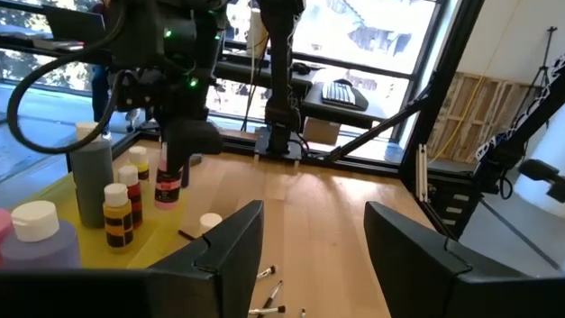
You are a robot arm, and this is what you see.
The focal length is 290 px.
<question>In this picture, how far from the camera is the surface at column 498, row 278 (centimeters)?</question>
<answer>About 5.2 centimeters from the camera.</answer>
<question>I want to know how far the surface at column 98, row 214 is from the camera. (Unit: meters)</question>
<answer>The depth is 0.438 meters.</answer>
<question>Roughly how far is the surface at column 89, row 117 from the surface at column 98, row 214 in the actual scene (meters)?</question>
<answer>About 2.928 meters.</answer>
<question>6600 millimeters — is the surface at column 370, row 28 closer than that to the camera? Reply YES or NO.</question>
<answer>YES</answer>
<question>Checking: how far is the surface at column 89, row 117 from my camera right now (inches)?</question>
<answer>About 111.9 inches.</answer>
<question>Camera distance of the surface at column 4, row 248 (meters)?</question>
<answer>It's 0.230 meters away.</answer>
